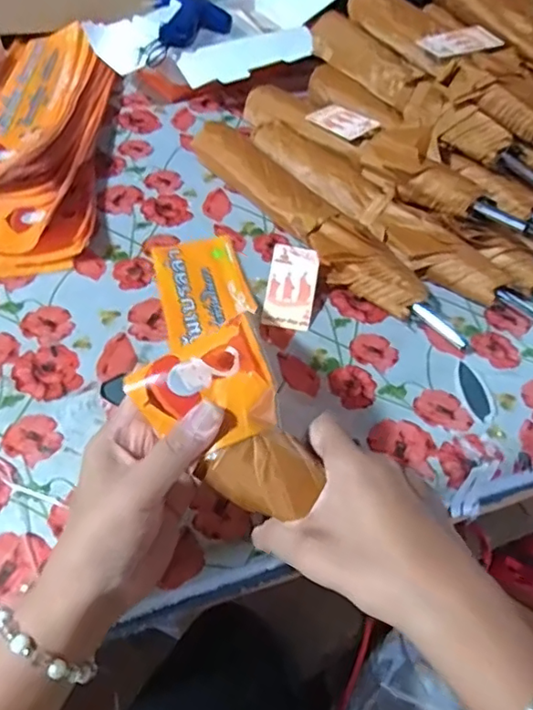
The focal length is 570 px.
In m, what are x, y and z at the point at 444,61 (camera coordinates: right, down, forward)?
(0.164, -0.270, 0.521)

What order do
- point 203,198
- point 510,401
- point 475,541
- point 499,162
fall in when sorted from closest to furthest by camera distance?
1. point 510,401
2. point 499,162
3. point 203,198
4. point 475,541

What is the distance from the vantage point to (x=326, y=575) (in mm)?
272

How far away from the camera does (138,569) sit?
289mm

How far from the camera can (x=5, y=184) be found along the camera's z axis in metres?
0.540

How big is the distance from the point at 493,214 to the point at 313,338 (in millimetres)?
188

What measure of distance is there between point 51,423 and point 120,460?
116 mm

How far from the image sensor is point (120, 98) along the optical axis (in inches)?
27.46

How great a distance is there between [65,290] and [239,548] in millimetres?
265

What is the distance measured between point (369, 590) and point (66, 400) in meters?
0.256

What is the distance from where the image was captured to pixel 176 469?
0.282 m

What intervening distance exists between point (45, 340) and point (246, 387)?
22.0cm

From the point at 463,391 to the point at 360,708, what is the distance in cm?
59.6

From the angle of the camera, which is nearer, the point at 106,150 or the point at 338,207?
the point at 338,207

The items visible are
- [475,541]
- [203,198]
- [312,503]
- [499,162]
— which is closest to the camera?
[312,503]

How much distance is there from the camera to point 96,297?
0.479 meters

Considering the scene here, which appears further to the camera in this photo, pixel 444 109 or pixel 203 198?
pixel 203 198

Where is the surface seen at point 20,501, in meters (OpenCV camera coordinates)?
(-0.155, 0.092, 0.357)

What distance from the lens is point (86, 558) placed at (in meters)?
0.275

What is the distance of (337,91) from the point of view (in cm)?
61.6

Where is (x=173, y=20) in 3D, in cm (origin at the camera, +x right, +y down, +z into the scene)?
(-11.1, -40.2, 68.0)

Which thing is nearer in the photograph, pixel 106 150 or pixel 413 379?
pixel 413 379

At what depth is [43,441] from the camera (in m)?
0.387
